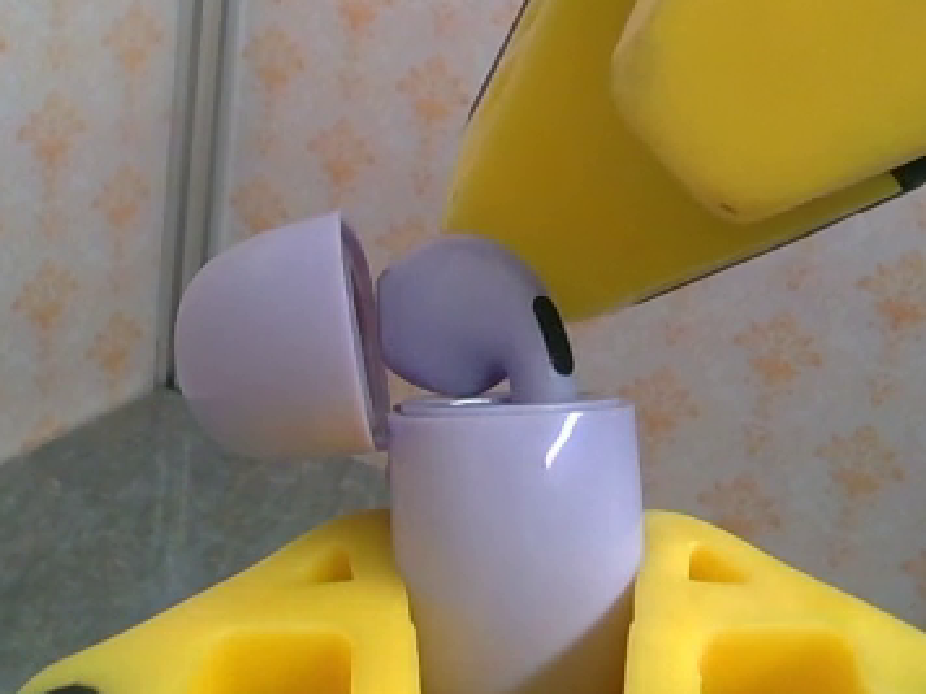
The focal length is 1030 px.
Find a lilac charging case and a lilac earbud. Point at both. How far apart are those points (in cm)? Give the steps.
Lilac charging case: pixel (508, 591), depth ~ 7.2 cm
Lilac earbud: pixel (472, 315), depth ~ 8.2 cm
Difference across the image ~ 1.9 cm
Depth difference = 8.2 - 7.2 = 1.0 cm
Distance = sqrt(difference across the image**2 + depth difference**2) = sqrt(1.9**2 + 1.0**2) = 2.1 cm
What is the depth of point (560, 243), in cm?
11.2
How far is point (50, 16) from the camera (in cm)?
69.2
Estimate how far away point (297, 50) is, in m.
0.800
